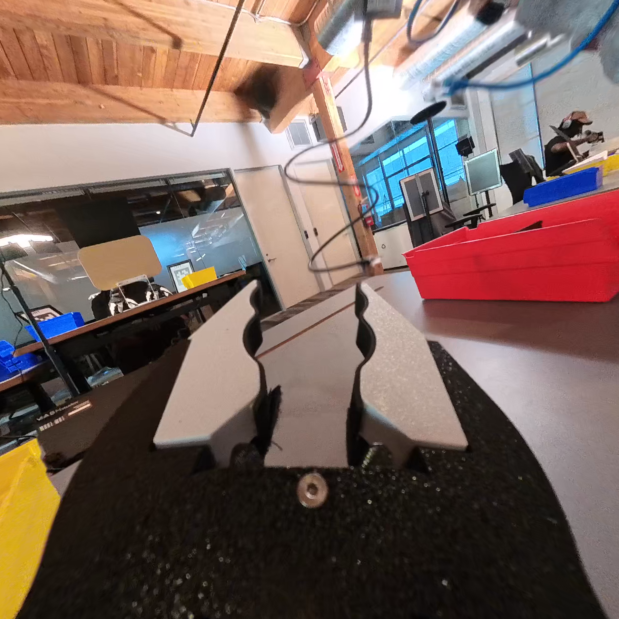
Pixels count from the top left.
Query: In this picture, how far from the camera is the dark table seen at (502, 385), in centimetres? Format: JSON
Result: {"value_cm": 23.9}
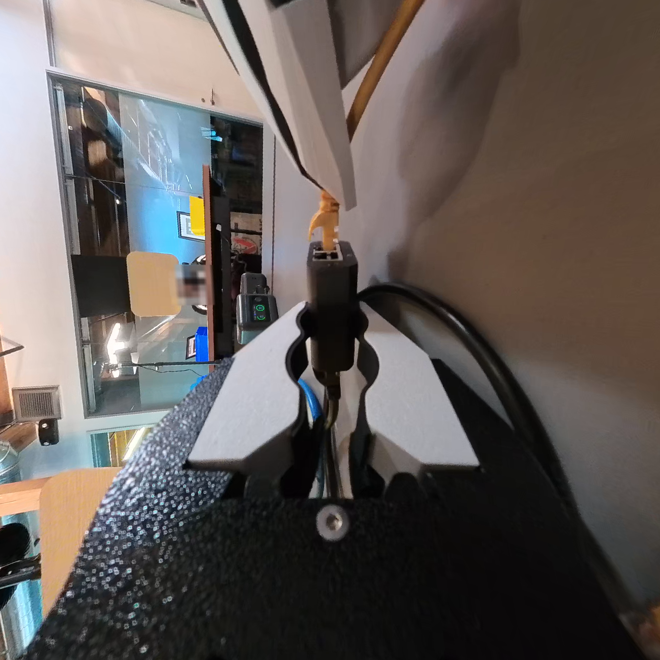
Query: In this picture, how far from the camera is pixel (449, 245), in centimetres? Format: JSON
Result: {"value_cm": 9.9}
